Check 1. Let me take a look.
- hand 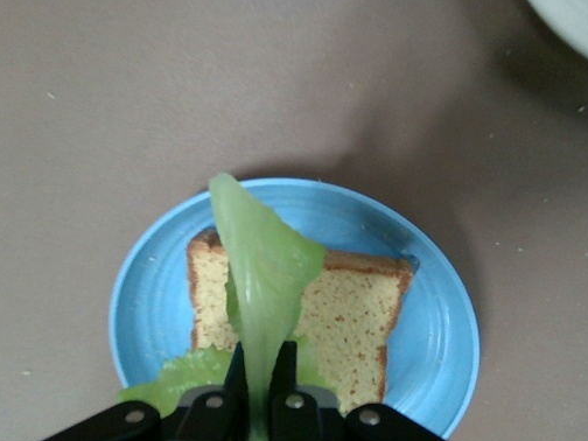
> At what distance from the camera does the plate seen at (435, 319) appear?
0.249 meters
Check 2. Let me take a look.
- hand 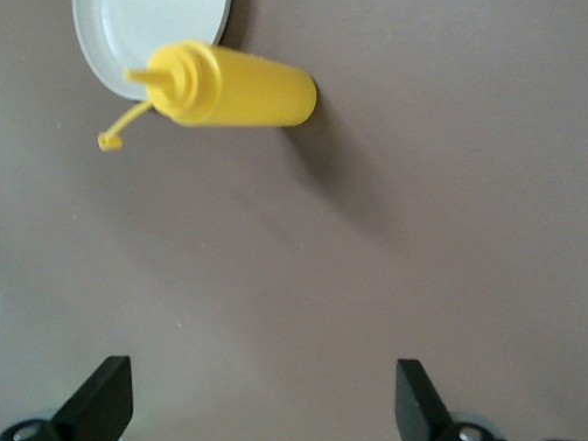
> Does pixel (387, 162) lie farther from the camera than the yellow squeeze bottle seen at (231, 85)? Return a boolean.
true
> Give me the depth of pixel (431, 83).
0.321 meters
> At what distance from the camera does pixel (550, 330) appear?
0.310 meters
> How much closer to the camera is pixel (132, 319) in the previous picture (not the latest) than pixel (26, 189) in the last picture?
0.307 meters
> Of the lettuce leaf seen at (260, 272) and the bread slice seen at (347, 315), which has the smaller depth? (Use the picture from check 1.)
the lettuce leaf
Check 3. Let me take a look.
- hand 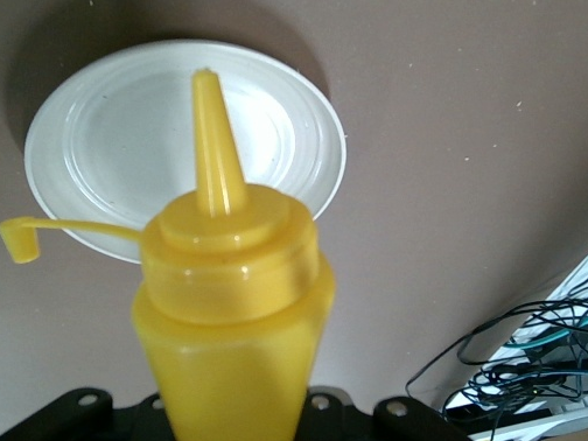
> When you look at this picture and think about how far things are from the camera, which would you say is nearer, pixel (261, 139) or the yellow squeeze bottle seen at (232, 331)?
the yellow squeeze bottle seen at (232, 331)
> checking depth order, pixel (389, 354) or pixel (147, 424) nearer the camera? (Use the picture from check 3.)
pixel (147, 424)
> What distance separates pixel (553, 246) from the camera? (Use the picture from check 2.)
0.300 meters
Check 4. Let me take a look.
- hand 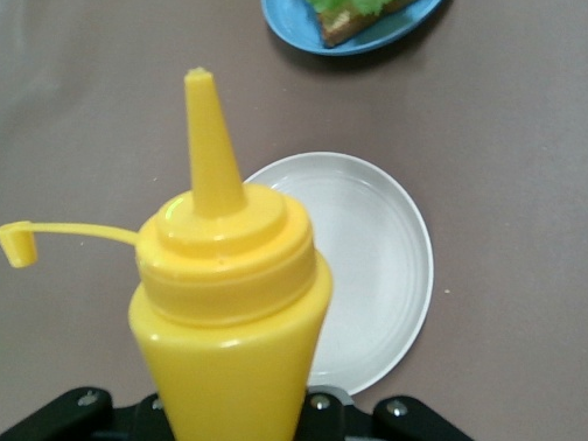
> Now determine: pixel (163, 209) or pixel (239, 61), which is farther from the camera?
pixel (239, 61)
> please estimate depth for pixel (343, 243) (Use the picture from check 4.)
0.372 meters
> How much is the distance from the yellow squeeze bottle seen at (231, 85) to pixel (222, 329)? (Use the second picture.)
0.276 meters
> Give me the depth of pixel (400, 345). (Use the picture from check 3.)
0.681 meters
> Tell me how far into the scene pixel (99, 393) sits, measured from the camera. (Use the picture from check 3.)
0.109 meters
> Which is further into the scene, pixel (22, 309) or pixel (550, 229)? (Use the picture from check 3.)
pixel (550, 229)
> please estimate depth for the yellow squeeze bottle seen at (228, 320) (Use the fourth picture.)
0.089 meters
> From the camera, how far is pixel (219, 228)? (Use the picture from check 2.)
0.436 meters
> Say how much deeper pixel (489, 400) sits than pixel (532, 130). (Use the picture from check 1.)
0.057 meters
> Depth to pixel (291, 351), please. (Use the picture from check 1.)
0.150 meters
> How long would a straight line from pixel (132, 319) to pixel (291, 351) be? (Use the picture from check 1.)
0.154 meters
